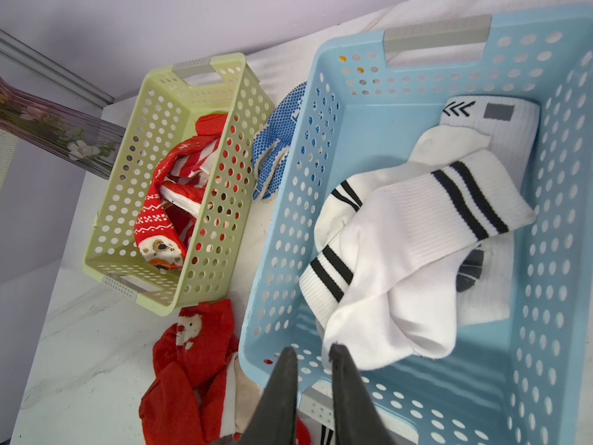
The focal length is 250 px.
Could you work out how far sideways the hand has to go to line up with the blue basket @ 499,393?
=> Right by 150 mm.
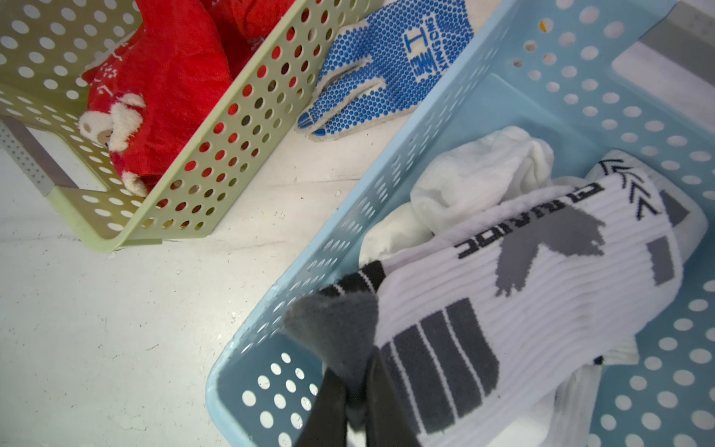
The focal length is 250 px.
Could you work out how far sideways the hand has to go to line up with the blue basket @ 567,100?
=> Right by 152 mm.
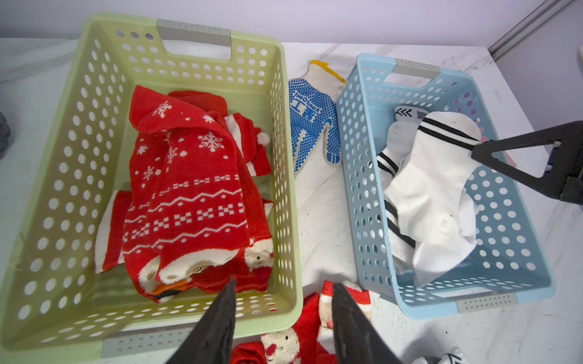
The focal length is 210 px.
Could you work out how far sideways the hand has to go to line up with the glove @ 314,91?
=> Right by 47 mm.
